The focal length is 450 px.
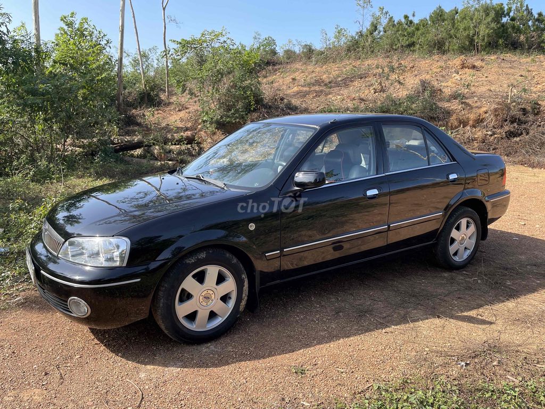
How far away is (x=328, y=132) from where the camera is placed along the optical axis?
13.6 feet

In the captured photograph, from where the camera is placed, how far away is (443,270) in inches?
199

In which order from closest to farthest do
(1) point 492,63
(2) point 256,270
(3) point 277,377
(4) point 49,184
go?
1. (3) point 277,377
2. (2) point 256,270
3. (4) point 49,184
4. (1) point 492,63

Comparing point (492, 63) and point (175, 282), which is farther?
point (492, 63)

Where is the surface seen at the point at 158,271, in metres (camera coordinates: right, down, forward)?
(-0.79, 0.47, 3.14)

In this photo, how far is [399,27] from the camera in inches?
1074

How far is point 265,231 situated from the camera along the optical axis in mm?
3602

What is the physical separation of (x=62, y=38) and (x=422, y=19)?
2193 cm

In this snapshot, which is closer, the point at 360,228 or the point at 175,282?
the point at 175,282

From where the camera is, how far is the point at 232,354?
3.30 meters

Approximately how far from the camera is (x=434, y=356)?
131 inches

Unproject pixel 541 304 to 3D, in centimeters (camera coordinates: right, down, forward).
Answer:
(253, 94, 426)

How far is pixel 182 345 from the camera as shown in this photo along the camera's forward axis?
340 cm

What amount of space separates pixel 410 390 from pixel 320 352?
696 millimetres

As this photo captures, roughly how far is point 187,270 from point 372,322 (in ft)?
5.40

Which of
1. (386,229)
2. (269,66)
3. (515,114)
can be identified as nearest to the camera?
(386,229)

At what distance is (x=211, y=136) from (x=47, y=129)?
554 centimetres

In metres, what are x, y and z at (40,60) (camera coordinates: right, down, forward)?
(-5.26, -3.25, 10.23)

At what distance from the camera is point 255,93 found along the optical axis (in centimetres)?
1568

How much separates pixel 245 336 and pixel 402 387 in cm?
123

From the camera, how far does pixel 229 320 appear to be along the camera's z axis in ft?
11.5

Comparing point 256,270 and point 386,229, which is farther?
point 386,229

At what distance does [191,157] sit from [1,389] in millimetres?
9997
